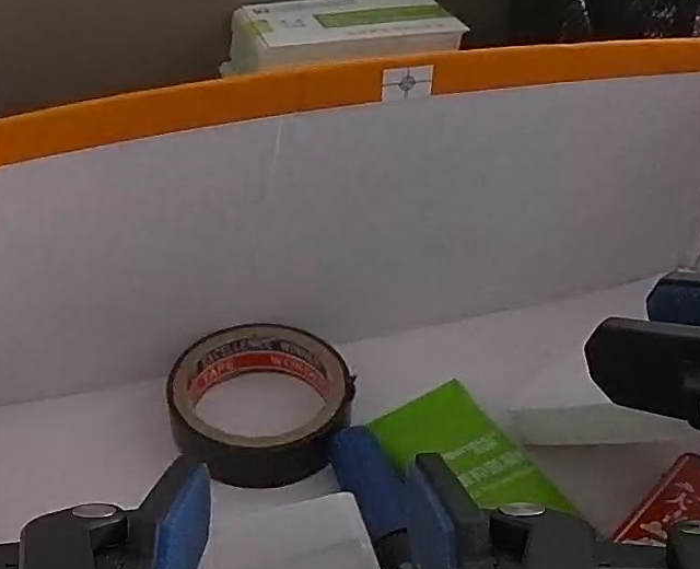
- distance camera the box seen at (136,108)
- 7.9 inches
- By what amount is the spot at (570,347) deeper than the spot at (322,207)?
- 1.7 inches
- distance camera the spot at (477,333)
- 11.2 inches
